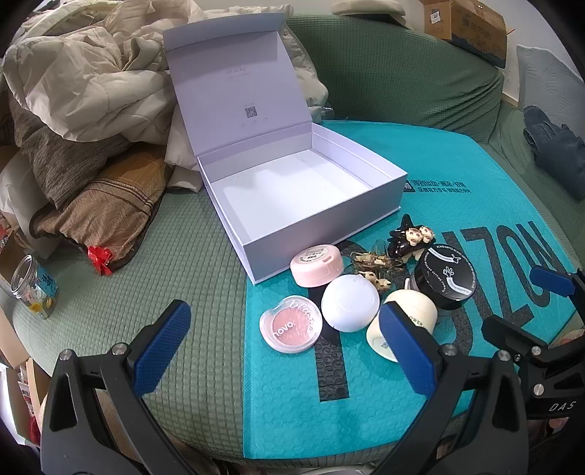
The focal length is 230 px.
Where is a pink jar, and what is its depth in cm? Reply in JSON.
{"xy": [317, 264], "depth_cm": 19.2}
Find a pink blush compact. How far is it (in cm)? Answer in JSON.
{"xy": [290, 323], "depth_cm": 18.6}
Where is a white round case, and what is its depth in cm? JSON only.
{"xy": [348, 302], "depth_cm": 17.2}
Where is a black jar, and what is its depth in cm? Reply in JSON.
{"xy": [448, 277], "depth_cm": 15.7}
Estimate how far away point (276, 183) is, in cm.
34.4
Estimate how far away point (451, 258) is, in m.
0.171
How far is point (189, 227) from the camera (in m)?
0.300
